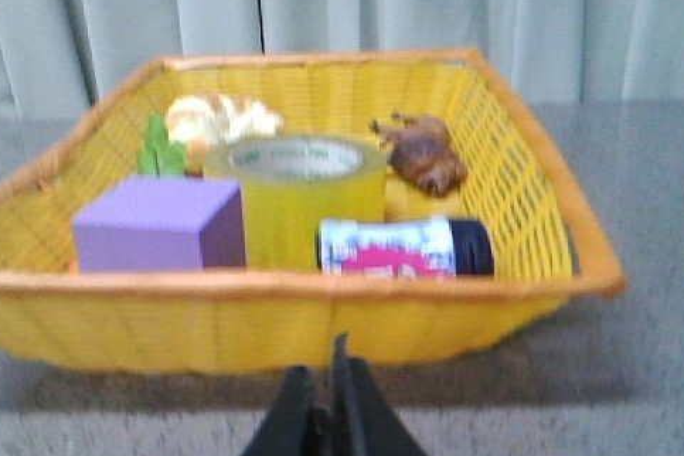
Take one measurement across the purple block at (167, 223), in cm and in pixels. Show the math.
Real size ~ 8.2 cm
Endpoints: (72, 225), (244, 222)
Apparent size = sqrt((244 - 72)**2 + (225 - 222)**2) = 172 px
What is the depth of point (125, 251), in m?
0.307
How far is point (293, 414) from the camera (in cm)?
9.4
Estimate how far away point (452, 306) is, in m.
0.265
